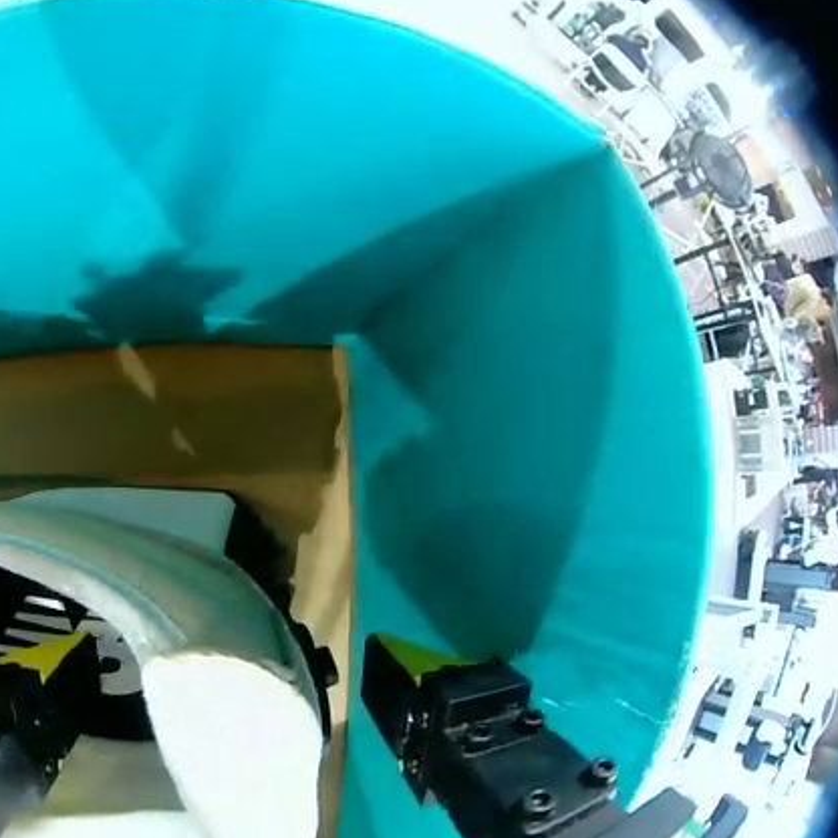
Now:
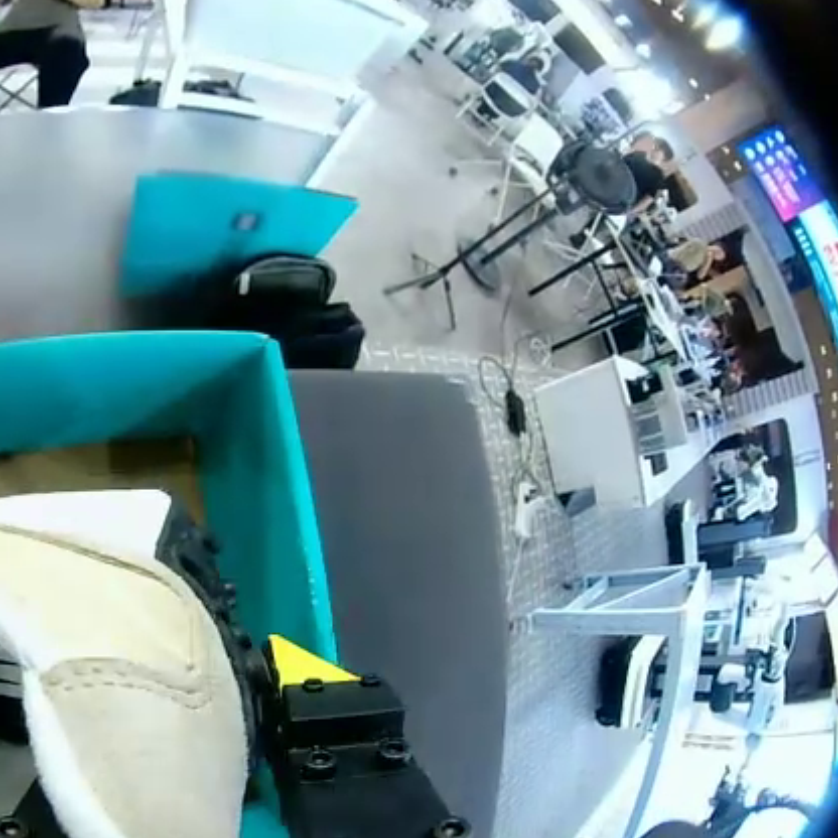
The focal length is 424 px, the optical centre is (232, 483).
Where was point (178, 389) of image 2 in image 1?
[367, 221]
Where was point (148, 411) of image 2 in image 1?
[283, 277]
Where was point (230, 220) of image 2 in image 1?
hidden
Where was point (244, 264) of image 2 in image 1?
hidden
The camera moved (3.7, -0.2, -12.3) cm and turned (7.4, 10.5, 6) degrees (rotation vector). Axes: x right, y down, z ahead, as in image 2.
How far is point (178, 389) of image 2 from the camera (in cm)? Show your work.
Match in image 1: (367, 221)
Lens distortion: too large to triangulate
Estimated depth ≈ 21.1 cm
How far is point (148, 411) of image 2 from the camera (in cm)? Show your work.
Match in image 1: (283, 277)
Lens distortion: too large to triangulate
Estimated depth ≈ 23.6 cm
